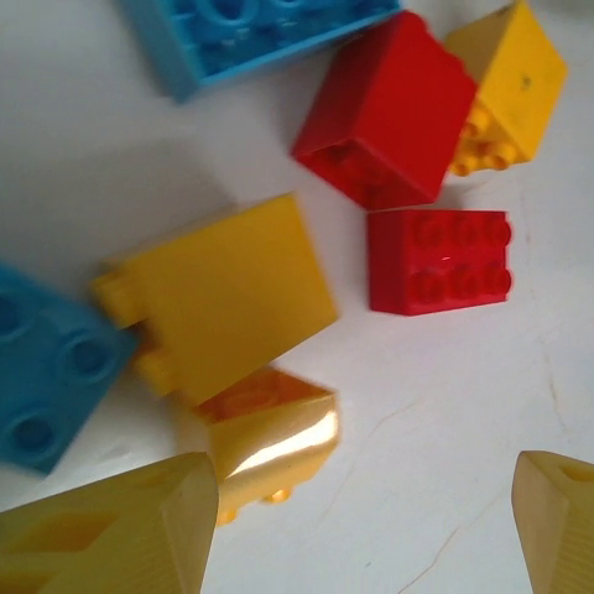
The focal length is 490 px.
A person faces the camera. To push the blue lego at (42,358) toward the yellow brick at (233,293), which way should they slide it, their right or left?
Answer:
Left.
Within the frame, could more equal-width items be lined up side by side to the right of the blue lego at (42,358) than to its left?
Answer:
Yes.
